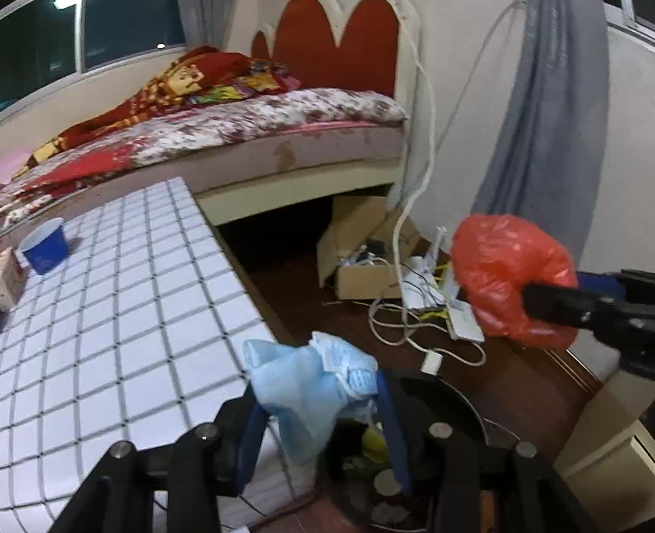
Is the point at (368, 455) in excess of 1000 millimetres from the lens? Answer in JSON.
=> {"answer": false}
Which of the two, the point at (543, 316) or the point at (128, 104), is further from the camera? Answer in JSON.
=> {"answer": "point at (128, 104)"}
What's the length of the vector from the point at (128, 104) to the point at (543, 316)? (in mm) Answer in JSON.
=> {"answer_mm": 1811}
What is the distance between the camera and the point at (137, 390)? (in mm) Answer in JSON.
=> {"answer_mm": 164}
please estimate depth for the point at (497, 323)
(in mm) Answer in JSON.
=> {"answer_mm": 126}
Who's closer to the camera, the point at (449, 343) or the point at (521, 313)? Answer in JSON.
=> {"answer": "point at (521, 313)"}
